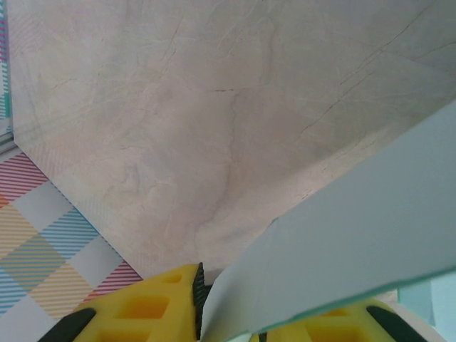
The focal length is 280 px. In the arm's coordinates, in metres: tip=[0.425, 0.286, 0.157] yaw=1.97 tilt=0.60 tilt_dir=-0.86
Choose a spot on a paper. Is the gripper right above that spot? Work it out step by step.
Paper: pixel (356, 235)
Spot straight below the gripper: (342, 117)
Gap right in the image: about 0.031 m
Gap up in the image: about 0.037 m, ignoring height (the point only appears below the landing spot because of the viewpoint)
Image right, in the arm's axes = (cos(yaw), sin(yaw)) = (cos(1.97), sin(1.97)) = (-0.389, 0.921)
Image up, in the arm's axes = (-sin(yaw), cos(yaw)) = (-0.921, -0.389)
Move = gap right * image right + gap up * image up = 0.031 * (-0.389, 0.921) + 0.037 * (-0.921, -0.389) = (-0.046, 0.014) m
Target = tip + move = (0.425, 0.286) + (-0.046, 0.014) = (0.379, 0.300) m
Distance to move = sqrt((-0.046)^2 + 0.014^2) = 0.048 m
Lined up (within 0.02 m)? 0.048 >= 0.02, so no
